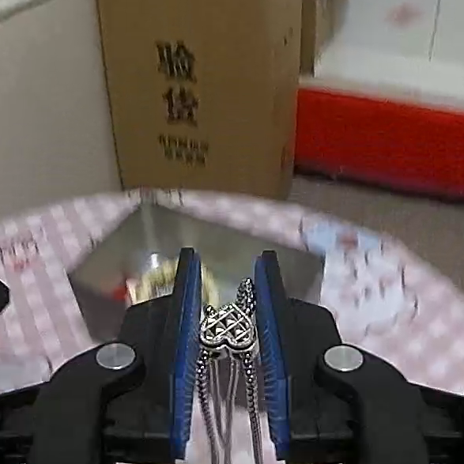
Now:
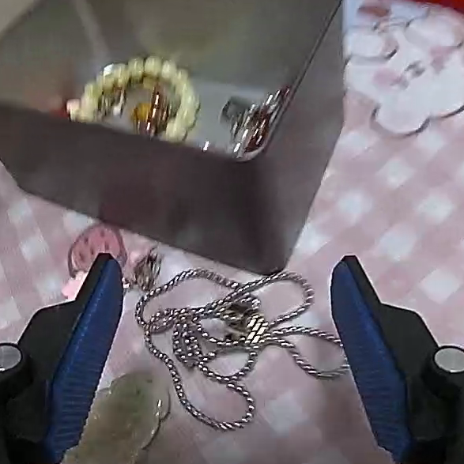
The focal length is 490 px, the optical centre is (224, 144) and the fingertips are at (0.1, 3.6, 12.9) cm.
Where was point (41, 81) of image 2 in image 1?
[109, 264]
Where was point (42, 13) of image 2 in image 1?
[125, 229]
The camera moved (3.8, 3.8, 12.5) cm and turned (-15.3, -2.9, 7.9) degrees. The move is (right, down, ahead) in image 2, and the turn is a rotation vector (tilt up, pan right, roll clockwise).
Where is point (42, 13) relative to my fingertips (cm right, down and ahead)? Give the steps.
Same point in image 1: (125, 229)
Lens distortion: too large to triangulate
Depth by eye ~ 22.4 cm
Right of the camera ~ -9.0 cm
Down from the camera ~ -6.4 cm
From the fingertips = (right, down, depth) - fingertips = (-9.0, -6.4, 22.4) - (0.1, 3.6, 12.9) = (-9.1, -10.0, 9.5) cm
Between the fingers? no
